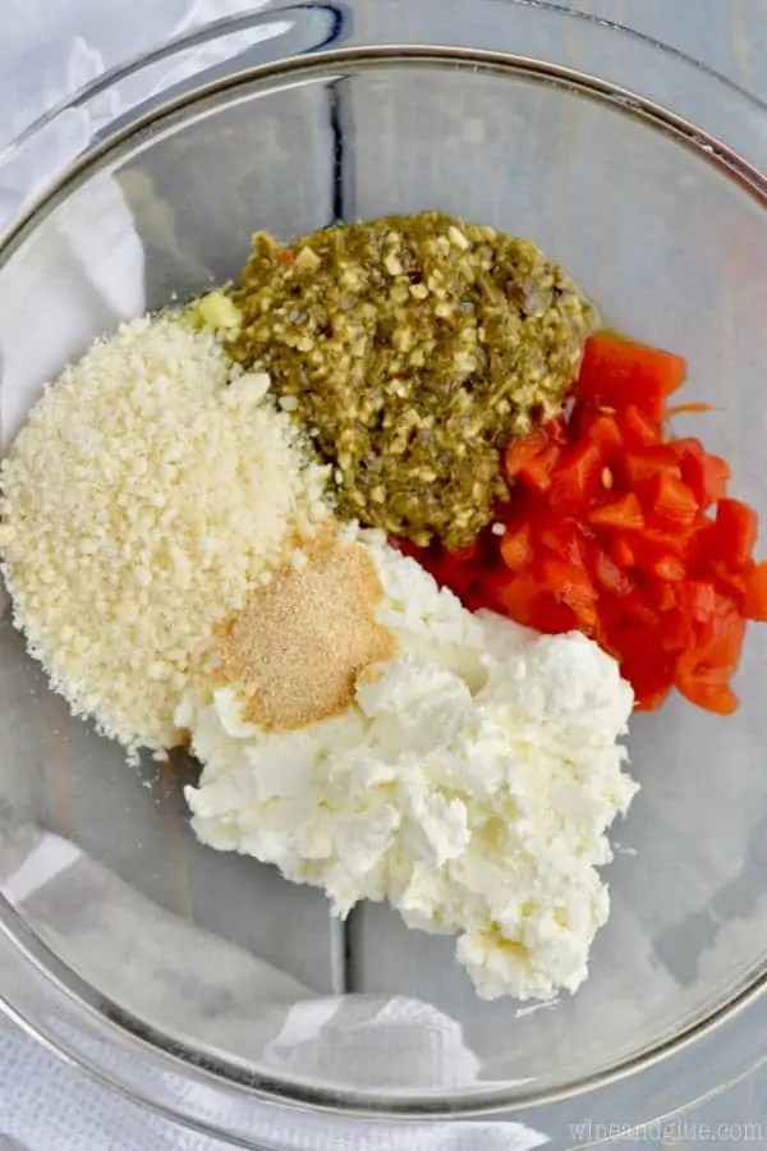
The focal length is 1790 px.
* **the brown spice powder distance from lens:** 0.39 m
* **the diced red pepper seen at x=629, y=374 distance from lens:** 0.43 m
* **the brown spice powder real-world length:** 0.04 m
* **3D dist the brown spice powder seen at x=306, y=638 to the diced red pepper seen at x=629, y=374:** 0.10 m
